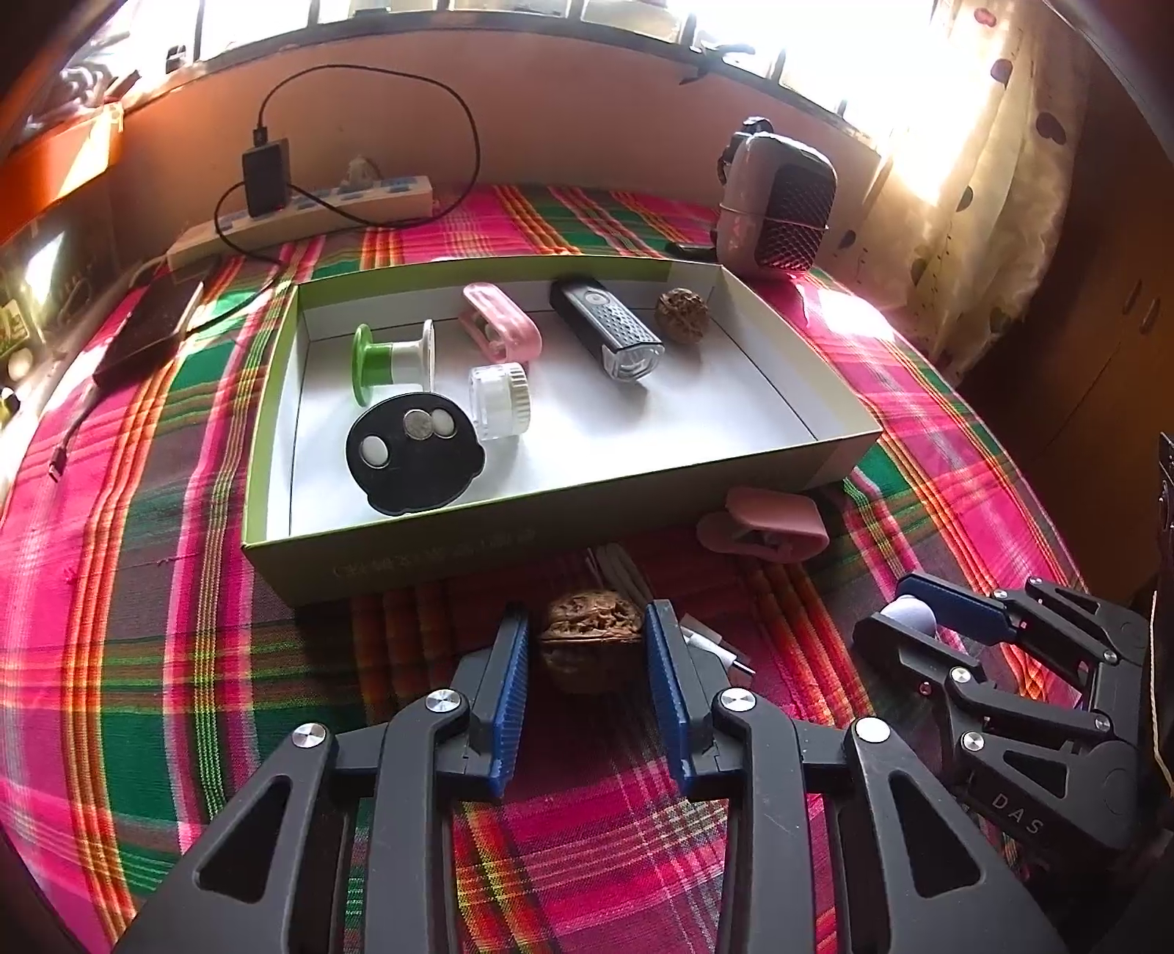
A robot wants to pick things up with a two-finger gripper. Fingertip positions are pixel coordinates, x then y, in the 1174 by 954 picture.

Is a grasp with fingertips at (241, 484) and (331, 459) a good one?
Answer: Yes

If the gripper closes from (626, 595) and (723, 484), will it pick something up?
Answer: No

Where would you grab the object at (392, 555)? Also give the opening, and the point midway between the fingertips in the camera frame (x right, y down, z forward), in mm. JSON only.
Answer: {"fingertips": [[564, 375], [674, 359]], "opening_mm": 62, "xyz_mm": [17, -63, 208]}

